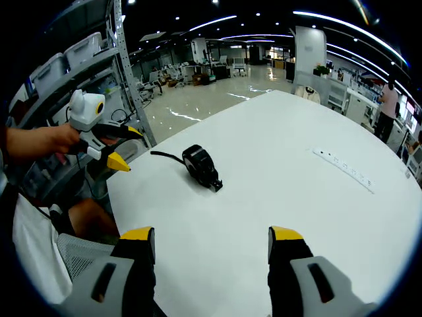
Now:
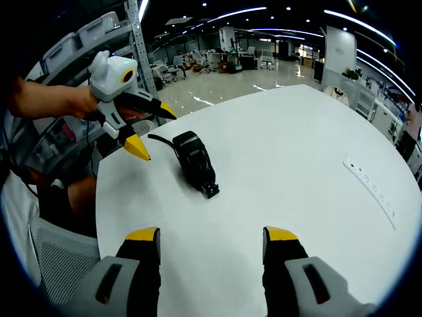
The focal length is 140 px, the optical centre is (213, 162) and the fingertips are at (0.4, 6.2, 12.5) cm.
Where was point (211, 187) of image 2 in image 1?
[217, 183]
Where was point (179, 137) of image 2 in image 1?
[187, 150]
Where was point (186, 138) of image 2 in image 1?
[195, 150]
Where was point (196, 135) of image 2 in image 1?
[201, 147]
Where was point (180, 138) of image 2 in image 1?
[189, 150]
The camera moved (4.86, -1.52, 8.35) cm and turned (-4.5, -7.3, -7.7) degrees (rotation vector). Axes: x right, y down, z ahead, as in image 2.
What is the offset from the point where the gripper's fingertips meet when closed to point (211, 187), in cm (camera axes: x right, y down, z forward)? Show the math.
Match in image 1: (217, 183)
Lens distortion: small
Without the rotation = (217, 183) rotated by (4.5, 7.3, 7.7) degrees = (233, 174)
Disparity in x = 233 - 211 = 22 px
Pixels from centre = 233 - 213 = 20 px
Depth = (focal length * move right - pixels from centre * move ahead) / disparity = (140 * 4.86 - 20 * 8.35) / 22 = (680.4 - 167) / 22 = 513.4 / 22 = 23.3 cm
Right of the camera = (x - centre x) * depth / focal length = (211 - 213) * 23.3 / 140 = -0.3 cm
Down from the camera = (y - centre y) * depth / focal length = (187 - 162) * 23.3 / 140 = 4.2 cm
Offset = (right, down, depth) - fingertips = (-0.3, 4.2, 23.3) - (0.4, 6.2, 12.5) = (-0.7, -2.0, 10.8) cm
Between the fingers? no
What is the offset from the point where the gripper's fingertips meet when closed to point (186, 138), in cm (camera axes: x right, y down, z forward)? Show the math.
Match in image 1: (195, 150)
Lens distortion: small
Without the rotation = (195, 150) rotated by (4.5, 7.3, 7.7) degrees = (215, 138)
Disparity in x = 215 - 186 = 29 px
Pixels from centre = 215 - 213 = 2 px
Depth = (focal length * move right - pixels from centre * move ahead) / disparity = (140 * 4.86 - 2 * 8.35) / 29 = (680.4 - 16.7) / 29 = 663.7 / 29 = 22.9 cm
Right of the camera: about -4.5 cm
Down from the camera: about -4.1 cm
Offset = (right, down, depth) - fingertips = (-4.5, -4.1, 22.9) - (0.4, 6.2, 12.5) = (-4.9, -10.3, 10.4) cm
Between the fingers? no
